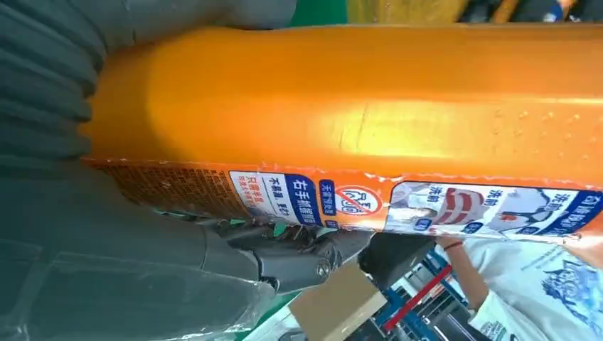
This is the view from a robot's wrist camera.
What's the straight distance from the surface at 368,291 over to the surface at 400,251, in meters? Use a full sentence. From the surface at 368,291 to the surface at 400,251 it is 0.144 m.
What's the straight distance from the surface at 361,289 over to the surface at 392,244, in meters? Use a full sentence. From the surface at 361,289 to the surface at 392,244 it is 0.152 m.
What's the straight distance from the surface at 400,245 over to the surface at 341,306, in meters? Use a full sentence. From the surface at 400,245 to the surface at 341,306 it is 0.227 m.
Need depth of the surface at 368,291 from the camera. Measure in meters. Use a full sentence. The surface at 368,291 has a depth from the camera of 0.773 m.
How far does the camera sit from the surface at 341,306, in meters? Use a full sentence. The camera's distance to the surface at 341,306 comes out to 0.777 m.
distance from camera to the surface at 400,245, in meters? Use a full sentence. The image puts the surface at 400,245 at a depth of 0.834 m.
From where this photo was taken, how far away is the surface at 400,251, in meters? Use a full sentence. In this image, the depth of the surface at 400,251 is roughly 0.832 m.
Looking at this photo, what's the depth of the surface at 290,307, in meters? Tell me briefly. The surface at 290,307 sits 0.810 m from the camera.
